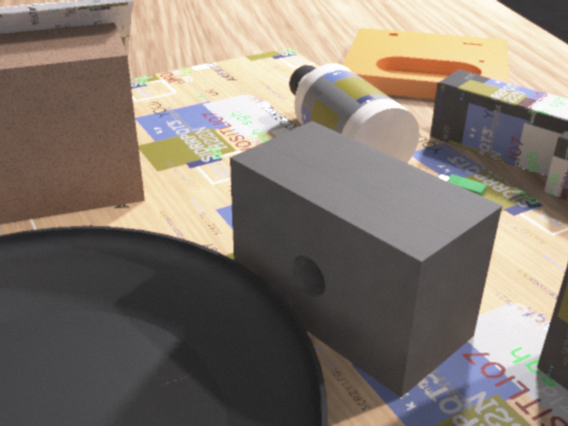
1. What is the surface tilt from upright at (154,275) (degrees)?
63°
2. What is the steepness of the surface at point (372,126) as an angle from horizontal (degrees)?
89°
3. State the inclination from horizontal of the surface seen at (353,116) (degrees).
44°
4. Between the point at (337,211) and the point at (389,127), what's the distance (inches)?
7.2 in
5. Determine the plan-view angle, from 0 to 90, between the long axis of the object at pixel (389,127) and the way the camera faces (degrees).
25°
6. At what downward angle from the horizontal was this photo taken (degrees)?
33°
